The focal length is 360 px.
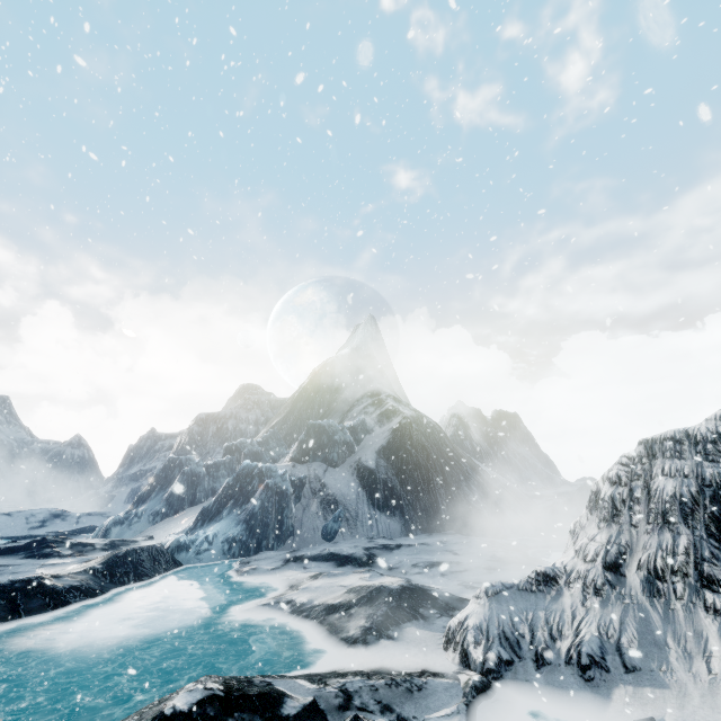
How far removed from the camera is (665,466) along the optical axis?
905 cm

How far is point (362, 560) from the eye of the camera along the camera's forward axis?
1767 centimetres

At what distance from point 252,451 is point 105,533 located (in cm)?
1624

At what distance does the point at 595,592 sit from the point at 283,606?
900 centimetres

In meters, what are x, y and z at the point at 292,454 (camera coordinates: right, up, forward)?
(-6.41, -8.85, 33.91)

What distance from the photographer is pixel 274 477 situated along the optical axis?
92.3ft

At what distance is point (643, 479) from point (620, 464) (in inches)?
30.1

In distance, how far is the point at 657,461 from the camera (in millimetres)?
9367

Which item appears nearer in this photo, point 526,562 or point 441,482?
point 526,562

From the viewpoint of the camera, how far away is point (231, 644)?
31.3 ft

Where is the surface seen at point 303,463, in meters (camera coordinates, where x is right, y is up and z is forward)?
(-5.23, -9.48, 33.16)

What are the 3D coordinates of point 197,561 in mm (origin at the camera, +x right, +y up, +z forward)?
(-9194, -11357, 20359)

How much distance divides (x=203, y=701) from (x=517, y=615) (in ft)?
21.6

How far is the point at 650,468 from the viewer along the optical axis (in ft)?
30.9

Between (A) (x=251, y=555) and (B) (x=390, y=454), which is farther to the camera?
(B) (x=390, y=454)

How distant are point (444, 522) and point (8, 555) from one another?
2695 cm

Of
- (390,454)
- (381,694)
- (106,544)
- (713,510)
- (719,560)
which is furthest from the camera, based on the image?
(390,454)

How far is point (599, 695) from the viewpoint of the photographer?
6.20 metres

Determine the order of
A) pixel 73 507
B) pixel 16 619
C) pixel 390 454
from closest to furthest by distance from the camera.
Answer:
pixel 16 619 → pixel 390 454 → pixel 73 507

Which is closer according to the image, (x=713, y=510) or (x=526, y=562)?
(x=713, y=510)

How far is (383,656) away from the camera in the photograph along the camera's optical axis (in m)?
8.08

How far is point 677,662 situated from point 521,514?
26.0m

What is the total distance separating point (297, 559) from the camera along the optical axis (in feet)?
60.4
